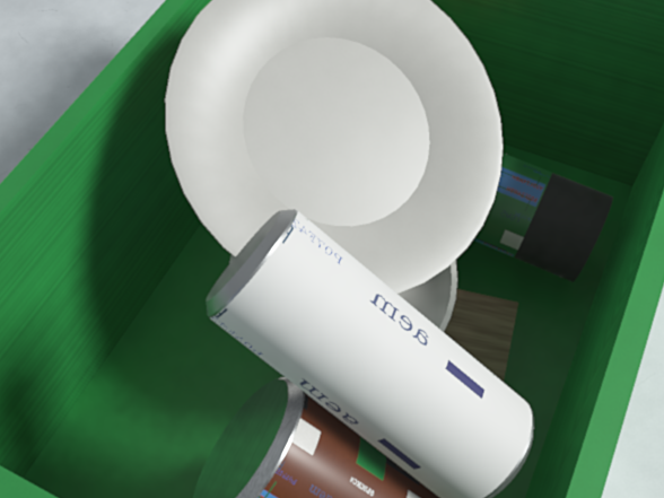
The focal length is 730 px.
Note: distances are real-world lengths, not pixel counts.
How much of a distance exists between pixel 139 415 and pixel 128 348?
49mm

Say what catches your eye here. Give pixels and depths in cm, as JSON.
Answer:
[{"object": "plate", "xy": [337, 121], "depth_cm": 40.2}, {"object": "can", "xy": [373, 360], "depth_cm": 26.7}]

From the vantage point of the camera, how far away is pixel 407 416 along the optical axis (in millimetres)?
272

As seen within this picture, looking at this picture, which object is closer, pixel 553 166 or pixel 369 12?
pixel 369 12

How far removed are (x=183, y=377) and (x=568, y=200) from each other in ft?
0.882

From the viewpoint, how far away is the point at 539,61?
49.4 centimetres

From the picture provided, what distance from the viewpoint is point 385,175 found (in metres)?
0.406

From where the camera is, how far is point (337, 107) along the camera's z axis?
1.323 feet

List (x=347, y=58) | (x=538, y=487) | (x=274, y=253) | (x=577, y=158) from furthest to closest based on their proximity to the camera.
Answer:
1. (x=577, y=158)
2. (x=347, y=58)
3. (x=538, y=487)
4. (x=274, y=253)

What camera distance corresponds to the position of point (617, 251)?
45.9 centimetres

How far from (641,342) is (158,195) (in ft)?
1.001

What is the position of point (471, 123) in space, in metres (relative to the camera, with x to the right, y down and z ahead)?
(0.079, -0.071, 0.418)

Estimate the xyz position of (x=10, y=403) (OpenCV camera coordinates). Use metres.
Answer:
(-0.179, 0.086, 0.410)

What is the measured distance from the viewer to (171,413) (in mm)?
466

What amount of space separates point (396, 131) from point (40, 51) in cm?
40.1

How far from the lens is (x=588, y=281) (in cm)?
50.3

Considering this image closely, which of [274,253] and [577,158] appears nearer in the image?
[274,253]

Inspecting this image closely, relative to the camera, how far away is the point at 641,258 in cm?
32.0
